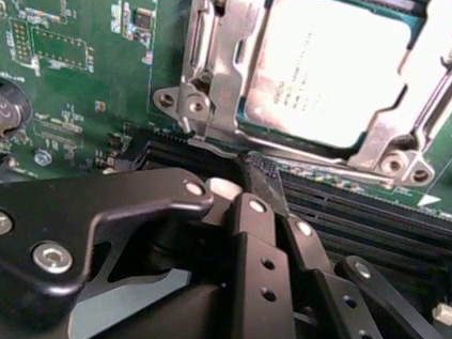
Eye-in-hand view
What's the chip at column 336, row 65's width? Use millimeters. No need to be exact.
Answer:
44 millimetres.
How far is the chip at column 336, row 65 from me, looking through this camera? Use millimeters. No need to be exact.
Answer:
122 millimetres.
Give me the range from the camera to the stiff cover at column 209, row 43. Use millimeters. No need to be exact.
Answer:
128 millimetres.
